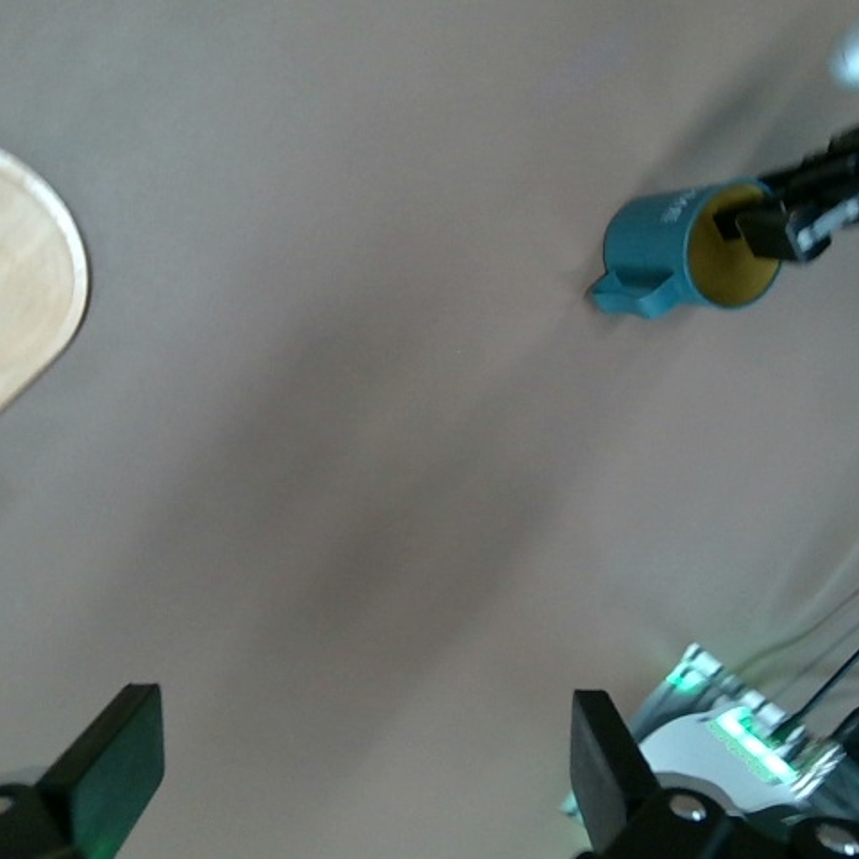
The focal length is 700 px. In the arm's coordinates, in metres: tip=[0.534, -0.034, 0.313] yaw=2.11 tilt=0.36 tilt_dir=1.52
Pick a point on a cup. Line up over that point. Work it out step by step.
Cup: pixel (668, 258)
Where the gripper would land: (251, 406)
Offset right in the image ≈ 0.259 m
Offset up in the image ≈ 0.088 m
Image right, in the arm's axes = (cos(yaw), sin(yaw)) = (cos(2.11), sin(2.11)) = (-0.513, 0.858)
Image up, in the arm's axes = (-sin(yaw), cos(yaw)) = (-0.858, -0.513)
Move = offset right · image right + offset up · image up = 0.259 · (-0.513, 0.858) + 0.088 · (-0.858, -0.513) = (-0.208, 0.177) m
Goal = tip + move = (0.534, -0.034) + (-0.208, 0.177) = (0.326, 0.143) m
Length of the move = √((-0.208)² + 0.177²) = 0.273 m
Lined up to begin with (within 0.02 m)? 0.273 ≥ 0.02, so no
